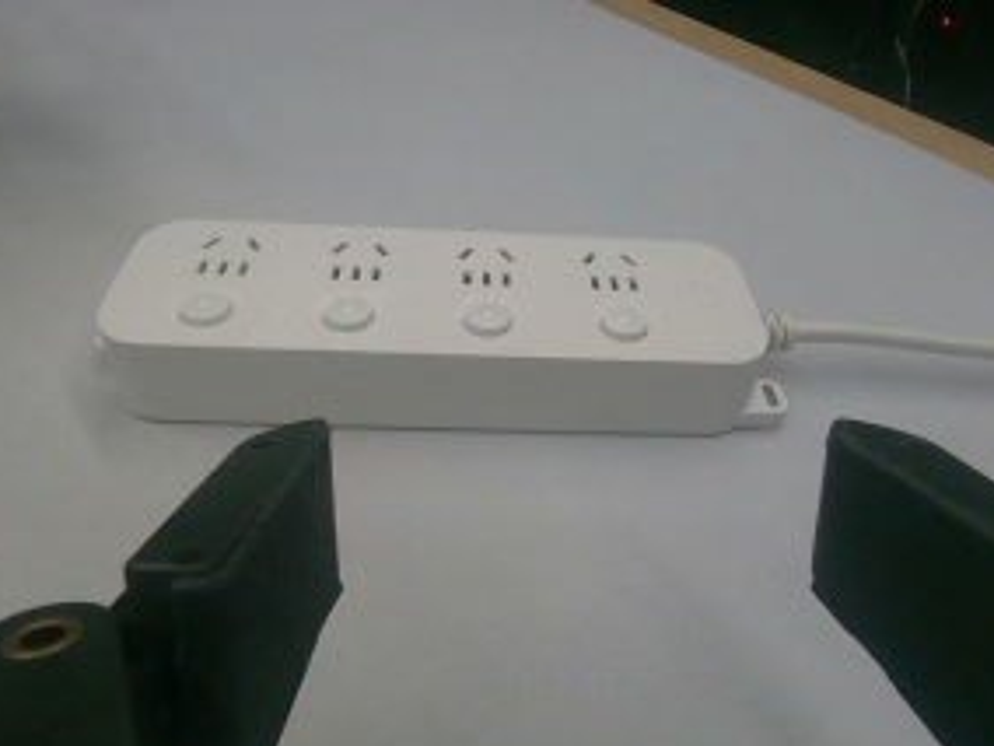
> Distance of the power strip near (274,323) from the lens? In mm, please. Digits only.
224
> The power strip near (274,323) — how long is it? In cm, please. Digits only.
19.9
